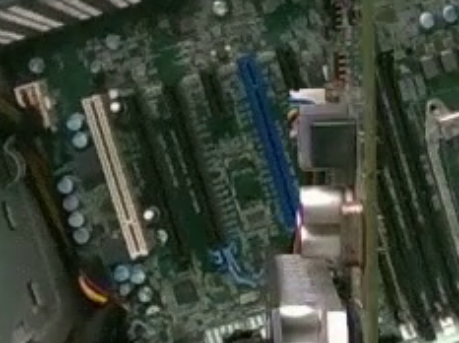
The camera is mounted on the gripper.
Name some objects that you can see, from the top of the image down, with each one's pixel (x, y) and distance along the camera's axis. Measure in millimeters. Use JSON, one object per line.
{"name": "blue object", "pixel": [282, 176], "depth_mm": 403}
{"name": "blue object", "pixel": [225, 259], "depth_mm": 407}

